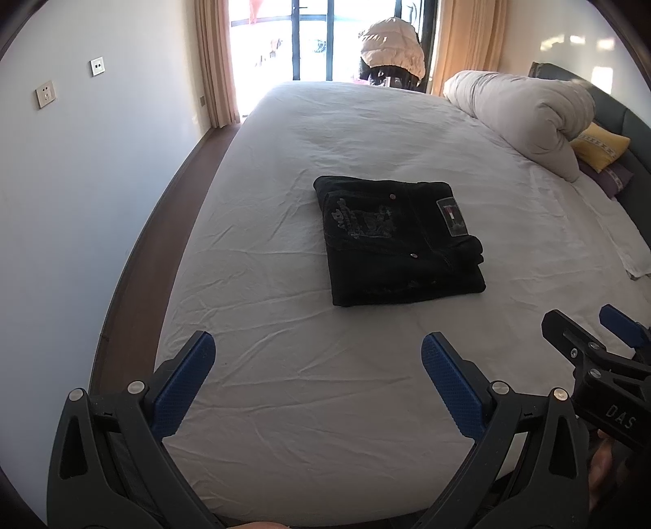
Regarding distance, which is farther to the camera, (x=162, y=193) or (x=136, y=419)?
(x=162, y=193)

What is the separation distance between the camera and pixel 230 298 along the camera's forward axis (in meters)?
0.305

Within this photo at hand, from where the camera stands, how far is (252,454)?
192mm

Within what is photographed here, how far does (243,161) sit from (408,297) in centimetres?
43.9

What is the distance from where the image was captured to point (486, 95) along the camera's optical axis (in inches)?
32.73

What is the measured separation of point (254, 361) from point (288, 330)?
0.053 meters

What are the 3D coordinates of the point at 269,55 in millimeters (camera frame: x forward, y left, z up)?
(1854, 503, 2084)

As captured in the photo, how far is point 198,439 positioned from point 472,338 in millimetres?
346

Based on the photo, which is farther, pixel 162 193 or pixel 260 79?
pixel 260 79

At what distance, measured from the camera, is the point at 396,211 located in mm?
405

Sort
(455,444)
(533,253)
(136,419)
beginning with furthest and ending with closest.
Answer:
1. (533,253)
2. (455,444)
3. (136,419)

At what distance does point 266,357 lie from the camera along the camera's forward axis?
26.0 centimetres

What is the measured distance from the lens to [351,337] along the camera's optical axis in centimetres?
28.0

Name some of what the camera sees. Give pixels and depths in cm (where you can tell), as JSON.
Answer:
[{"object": "rolled duvet", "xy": [525, 117]}, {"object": "bed", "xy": [366, 134], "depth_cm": 64.9}]

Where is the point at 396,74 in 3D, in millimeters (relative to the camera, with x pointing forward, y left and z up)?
(1607, -640, 1588)

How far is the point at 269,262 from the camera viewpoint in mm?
341

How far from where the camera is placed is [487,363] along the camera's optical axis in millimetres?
255

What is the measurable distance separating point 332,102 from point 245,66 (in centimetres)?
186.8
